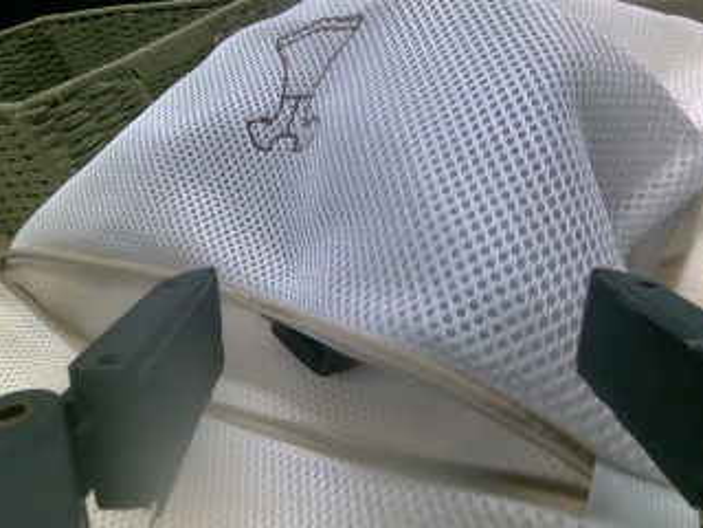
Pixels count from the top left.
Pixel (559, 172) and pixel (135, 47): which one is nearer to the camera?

Pixel (559, 172).

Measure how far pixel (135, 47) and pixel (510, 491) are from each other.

~59.5 centimeters.

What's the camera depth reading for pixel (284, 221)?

~20.1 centimeters.

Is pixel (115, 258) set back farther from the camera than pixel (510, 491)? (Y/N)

Y.

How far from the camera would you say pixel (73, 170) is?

~32.7 centimeters.

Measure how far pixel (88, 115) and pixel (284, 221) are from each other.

~21.3 centimeters.

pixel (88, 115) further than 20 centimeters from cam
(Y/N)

Y.

